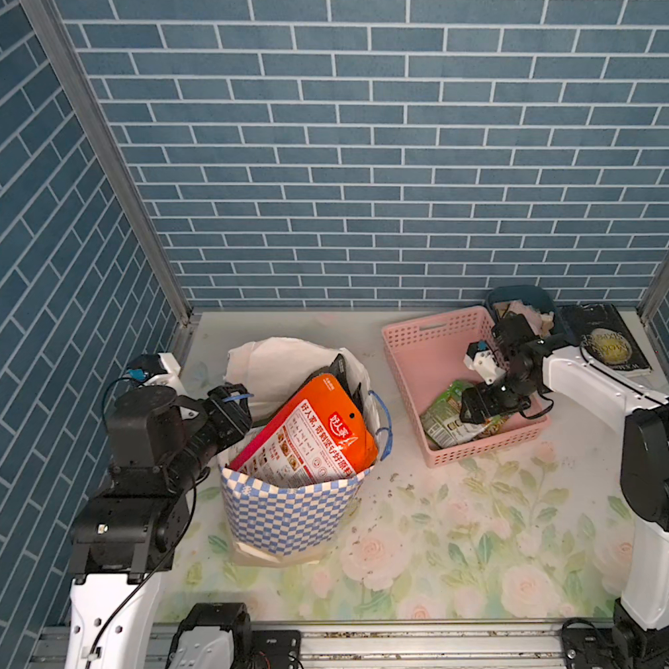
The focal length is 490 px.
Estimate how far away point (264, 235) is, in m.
1.106
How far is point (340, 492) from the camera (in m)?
0.671
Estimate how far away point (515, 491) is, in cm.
93.5
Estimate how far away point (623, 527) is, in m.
0.896
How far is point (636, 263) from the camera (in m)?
1.172
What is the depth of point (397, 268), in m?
1.177
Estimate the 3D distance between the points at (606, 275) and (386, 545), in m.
0.823
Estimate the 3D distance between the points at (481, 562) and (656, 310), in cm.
81.0
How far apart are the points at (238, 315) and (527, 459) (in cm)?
77.7
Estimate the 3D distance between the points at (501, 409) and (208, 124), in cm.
75.8
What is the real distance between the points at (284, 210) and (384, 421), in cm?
55.9
